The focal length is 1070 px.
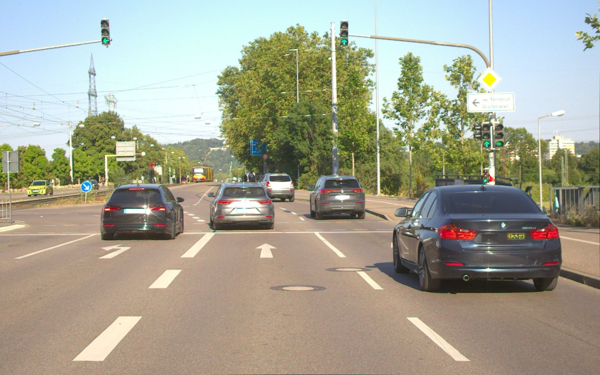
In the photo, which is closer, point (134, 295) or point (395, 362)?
point (395, 362)

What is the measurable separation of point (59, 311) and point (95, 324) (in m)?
1.55

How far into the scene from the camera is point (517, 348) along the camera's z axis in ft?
32.5

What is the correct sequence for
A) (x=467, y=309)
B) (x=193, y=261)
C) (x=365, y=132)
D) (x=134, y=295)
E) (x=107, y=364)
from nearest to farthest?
(x=107, y=364) → (x=467, y=309) → (x=134, y=295) → (x=193, y=261) → (x=365, y=132)

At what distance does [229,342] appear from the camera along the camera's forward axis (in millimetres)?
10176

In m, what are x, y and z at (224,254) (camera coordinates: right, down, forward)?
(-1.50, 1.44, 21.86)

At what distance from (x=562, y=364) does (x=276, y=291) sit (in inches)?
247

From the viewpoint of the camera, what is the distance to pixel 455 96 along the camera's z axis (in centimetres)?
5187

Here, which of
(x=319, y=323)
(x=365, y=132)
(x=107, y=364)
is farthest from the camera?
(x=365, y=132)

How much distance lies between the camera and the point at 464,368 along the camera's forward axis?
8738 millimetres

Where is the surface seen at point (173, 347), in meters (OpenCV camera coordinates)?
(-1.14, 1.48, 9.77)

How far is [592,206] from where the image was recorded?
1281 inches

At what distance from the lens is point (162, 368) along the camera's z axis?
865 cm

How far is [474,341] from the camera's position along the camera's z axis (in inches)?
402

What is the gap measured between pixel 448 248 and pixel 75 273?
22.0ft

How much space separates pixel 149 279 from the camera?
53.5 ft

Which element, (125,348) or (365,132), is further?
(365,132)

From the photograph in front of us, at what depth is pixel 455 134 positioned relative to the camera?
51.4m

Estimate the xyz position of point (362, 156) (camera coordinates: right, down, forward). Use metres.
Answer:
(4.50, -1.92, 74.86)

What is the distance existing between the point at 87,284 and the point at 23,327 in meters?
4.69

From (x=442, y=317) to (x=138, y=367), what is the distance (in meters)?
4.34

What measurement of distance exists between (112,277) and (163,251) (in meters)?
6.42

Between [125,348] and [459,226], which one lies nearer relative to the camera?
[125,348]
